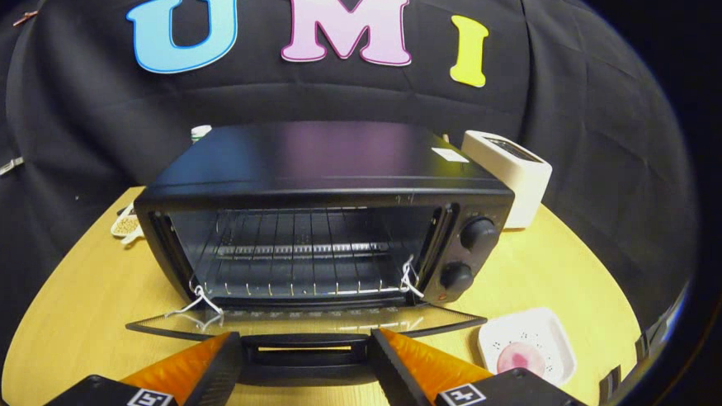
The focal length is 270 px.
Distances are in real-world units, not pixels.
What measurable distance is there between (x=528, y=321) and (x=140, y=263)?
59.5 cm

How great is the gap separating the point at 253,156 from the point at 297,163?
0.051 m

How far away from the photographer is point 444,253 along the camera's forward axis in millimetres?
251

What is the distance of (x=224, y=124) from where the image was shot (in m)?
0.639

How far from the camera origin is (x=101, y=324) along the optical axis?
201 millimetres

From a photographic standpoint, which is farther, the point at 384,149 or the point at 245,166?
the point at 384,149

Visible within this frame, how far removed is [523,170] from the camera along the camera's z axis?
43.2 cm

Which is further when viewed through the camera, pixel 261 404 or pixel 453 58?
pixel 453 58

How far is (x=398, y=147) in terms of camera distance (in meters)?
0.298

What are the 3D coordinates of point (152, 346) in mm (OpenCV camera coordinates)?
(-238, 195, 202)

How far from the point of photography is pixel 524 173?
43.4 cm

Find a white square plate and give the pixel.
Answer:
(549, 330)

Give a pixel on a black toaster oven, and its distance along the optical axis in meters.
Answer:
(324,190), 0.193 meters

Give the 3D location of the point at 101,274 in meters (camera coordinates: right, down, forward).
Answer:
(-0.433, 0.132, 0.284)

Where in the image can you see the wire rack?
[297, 251]

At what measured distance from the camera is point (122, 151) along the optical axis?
1.786 feet

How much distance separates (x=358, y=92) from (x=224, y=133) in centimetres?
47.9

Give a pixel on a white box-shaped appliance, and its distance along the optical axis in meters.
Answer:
(510, 173), 0.453 meters

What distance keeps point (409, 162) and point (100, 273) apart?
52.0 centimetres

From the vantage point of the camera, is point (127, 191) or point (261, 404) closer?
point (261, 404)

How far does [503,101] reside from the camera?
844 mm
